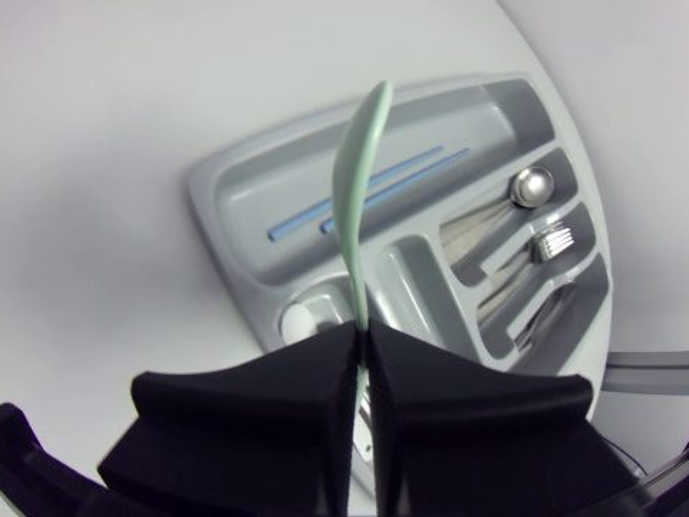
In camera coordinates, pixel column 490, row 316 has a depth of 275 millimetres.
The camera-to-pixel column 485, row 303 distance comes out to 273 millimetres.
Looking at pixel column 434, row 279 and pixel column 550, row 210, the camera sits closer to pixel column 434, row 279.
